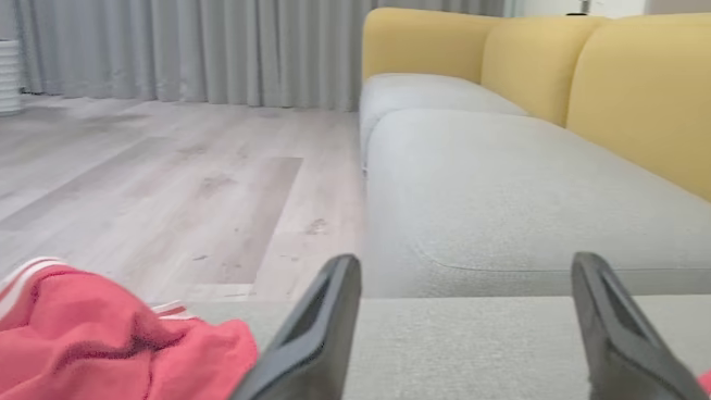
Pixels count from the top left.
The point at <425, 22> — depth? Roughly 275.9 cm.
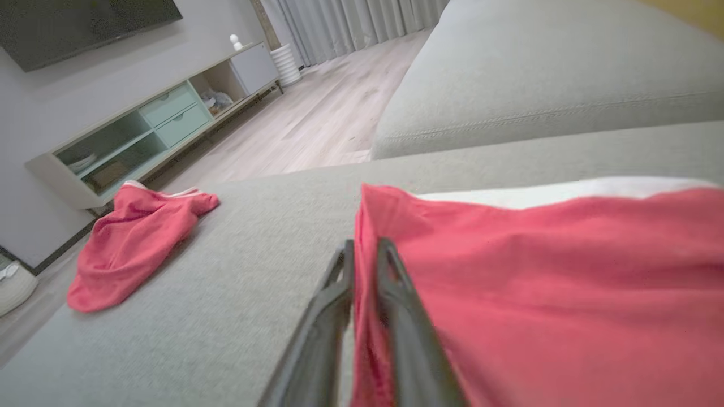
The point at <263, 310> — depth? Roughly 21.4 cm.
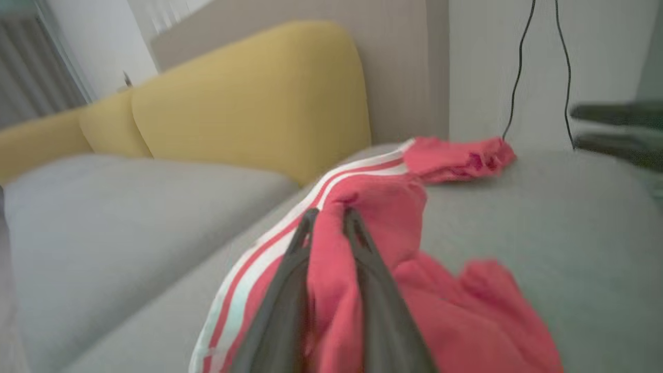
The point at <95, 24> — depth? Roughly 159.1 cm.
